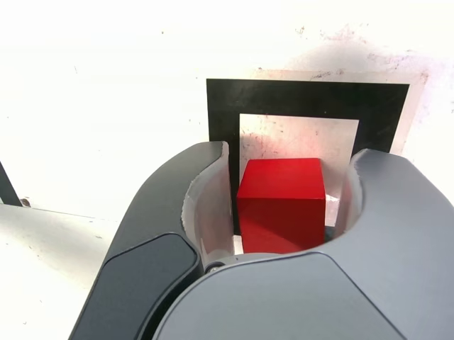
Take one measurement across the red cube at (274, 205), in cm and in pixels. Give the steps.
Actual size ≈ 3.9 cm
Edge pixels: (238, 206), (325, 204)
Size in the image = √((325 − 238)² + (206 − 204)²) = 87 px
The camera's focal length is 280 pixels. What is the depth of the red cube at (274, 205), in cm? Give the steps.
Distance from the camera = focal length × actual size / size in the image = 280 × 3.9 / 87 = 12.6 cm
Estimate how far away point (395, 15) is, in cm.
11.6
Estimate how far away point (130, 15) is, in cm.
13.9
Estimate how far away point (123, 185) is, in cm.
19.6
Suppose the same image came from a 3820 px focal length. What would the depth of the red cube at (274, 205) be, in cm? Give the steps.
Distance from the camera = focal length × actual size / size in the image = 3820 × 3.9 / 87 = 171.2 cm
